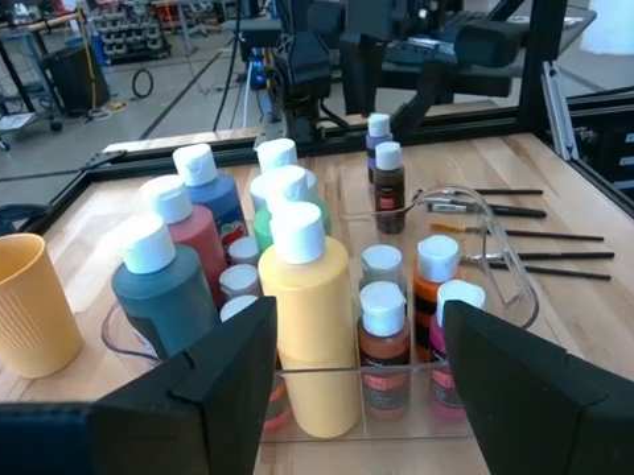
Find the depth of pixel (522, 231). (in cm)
Looks like 45.6 centimetres.
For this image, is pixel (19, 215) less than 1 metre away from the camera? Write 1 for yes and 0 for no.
1
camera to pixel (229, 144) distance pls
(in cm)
It's 74.0 centimetres away.
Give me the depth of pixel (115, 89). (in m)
Somewhere near 4.431 metres.
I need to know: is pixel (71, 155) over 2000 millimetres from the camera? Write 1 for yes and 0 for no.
1
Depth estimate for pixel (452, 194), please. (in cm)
The camera is 54.1 centimetres from pixel (452, 194).
